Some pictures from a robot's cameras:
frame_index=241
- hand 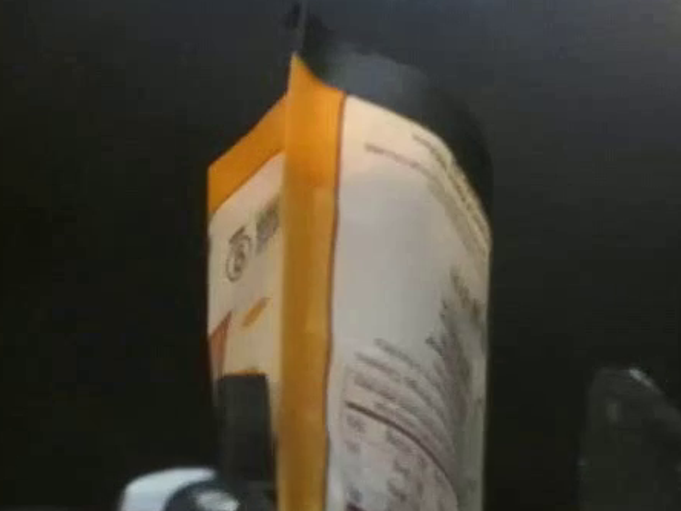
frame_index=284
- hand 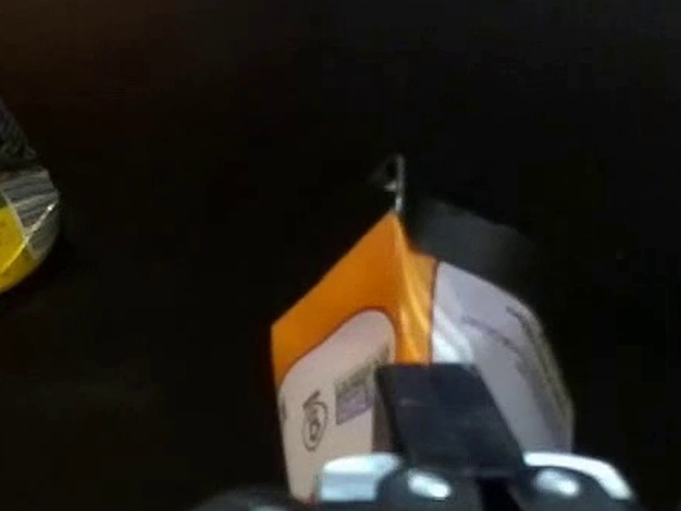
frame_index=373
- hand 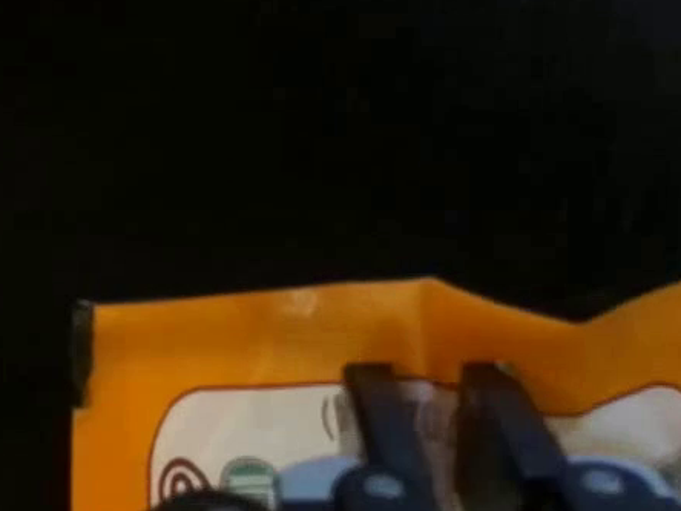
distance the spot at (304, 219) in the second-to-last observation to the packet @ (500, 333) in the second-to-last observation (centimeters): 16.5
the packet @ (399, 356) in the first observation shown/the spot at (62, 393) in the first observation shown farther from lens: spot at (62, 393) in the first observation shown
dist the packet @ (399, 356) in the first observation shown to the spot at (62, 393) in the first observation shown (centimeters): 15.4
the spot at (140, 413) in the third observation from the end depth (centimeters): 28.8
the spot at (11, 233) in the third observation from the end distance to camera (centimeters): 31.0
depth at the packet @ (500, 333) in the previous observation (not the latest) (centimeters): 18.6
